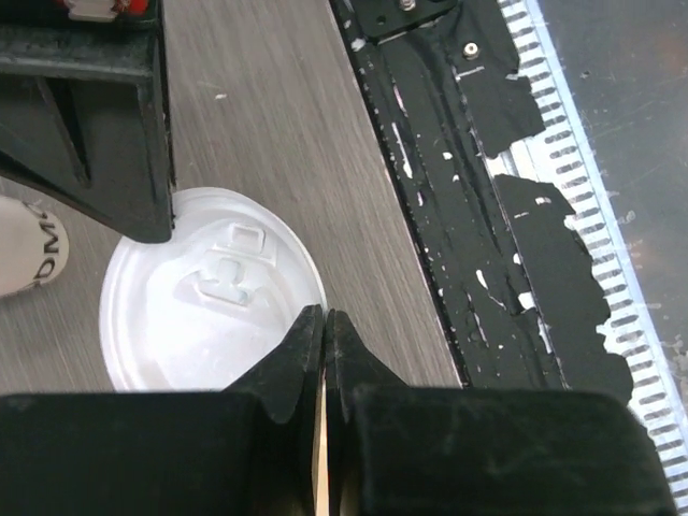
Please report the distance between the lens and point (269,73). Answer in a sentence.

The picture puts point (269,73) at a depth of 13.3 in.

Which sits closer to the camera, point (140,22) or point (658,39), in this frame? Answer in a sentence.

Weighing point (140,22) against point (658,39) for camera distance, the nearer is point (140,22).

Range to point (42,127)? Answer in a sentence.

The distance between the lens and point (42,127) is 4.9 in.

Checking: how far is point (58,53) from my camera right now? Answer in a sentence.

Looking through the camera, point (58,53) is about 4.0 in away.

I'd like to know the distance between point (358,323) and point (58,53). Answer in a sentence.

The straight-line distance between point (358,323) and point (58,53) is 10.3 in.

